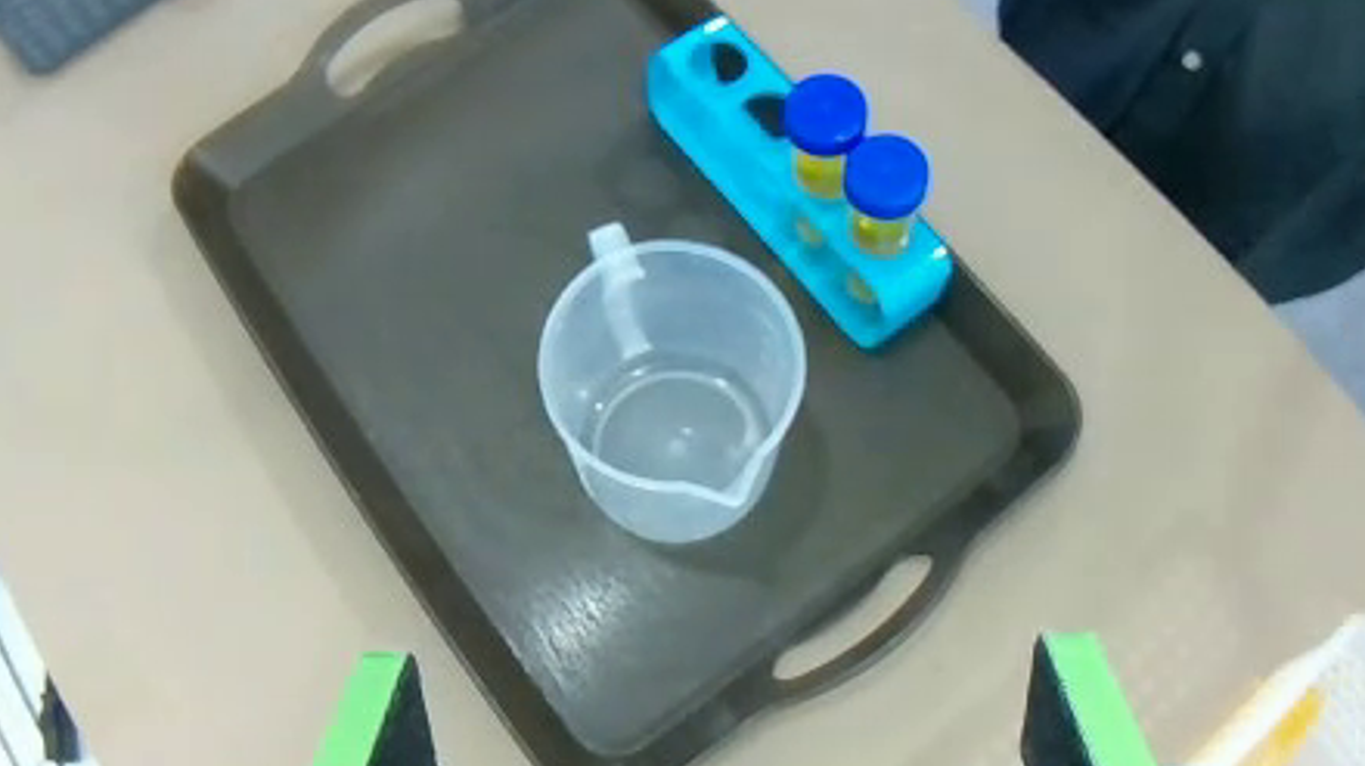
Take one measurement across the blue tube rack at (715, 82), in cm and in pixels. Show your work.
True size ≈ 17.4 cm
Edges: (674, 40), (918, 314)
Size in pixels = √((918 - 674)² + (314 - 40)²) = 367 px
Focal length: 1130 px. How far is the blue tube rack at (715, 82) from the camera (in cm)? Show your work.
Distance from the camera = focal length · true size / size in pixels = 1130 · 17.4 / 367 = 53.6 cm
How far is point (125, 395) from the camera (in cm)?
51.8
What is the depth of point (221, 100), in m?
0.58
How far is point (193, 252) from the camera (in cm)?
54.8
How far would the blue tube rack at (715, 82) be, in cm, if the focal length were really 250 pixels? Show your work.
Distance from the camera = focal length · true size / size in pixels = 250 · 17.4 / 367 = 11.9 cm
